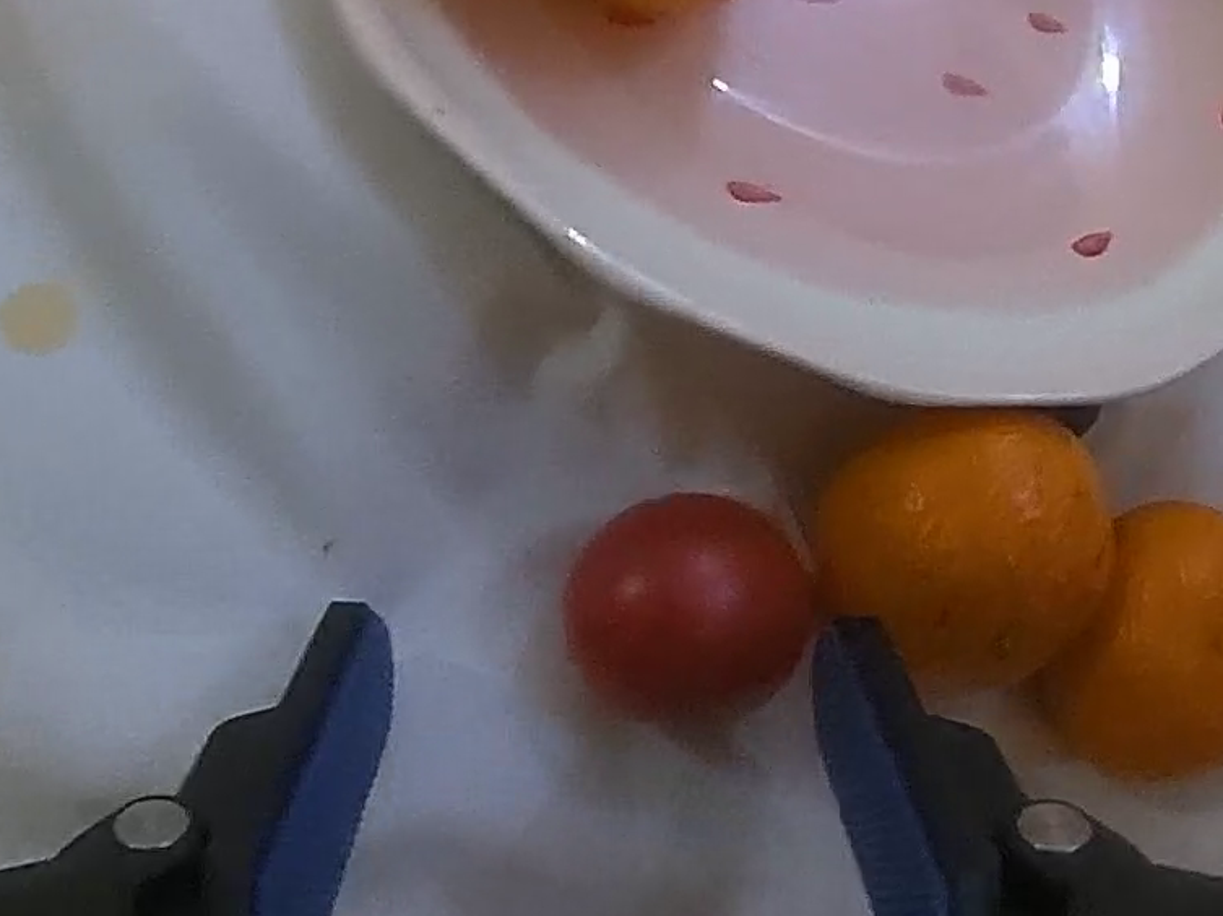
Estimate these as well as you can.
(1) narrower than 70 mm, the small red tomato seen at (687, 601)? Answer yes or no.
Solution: Yes.
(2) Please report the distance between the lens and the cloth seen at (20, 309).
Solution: 117 mm.
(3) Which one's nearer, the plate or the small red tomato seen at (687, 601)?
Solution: The small red tomato.
